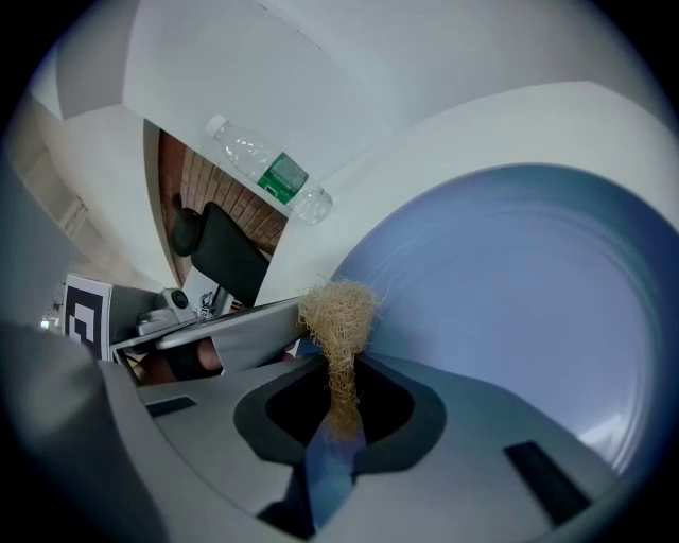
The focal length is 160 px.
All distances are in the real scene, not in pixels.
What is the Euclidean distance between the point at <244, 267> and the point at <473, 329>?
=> Around 28 in.
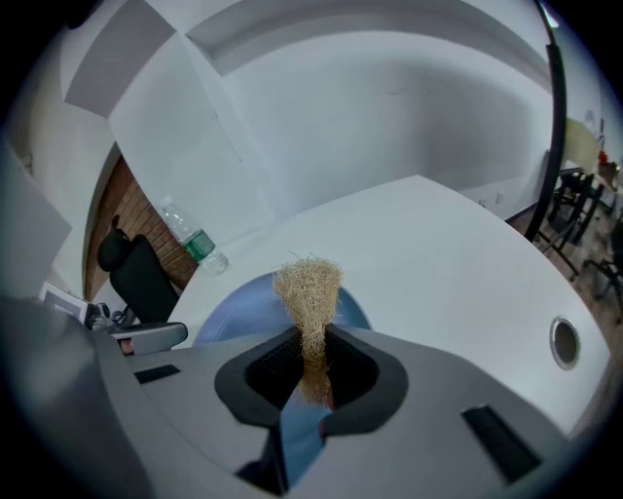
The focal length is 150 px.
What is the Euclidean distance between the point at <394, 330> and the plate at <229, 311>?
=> Around 9 in.
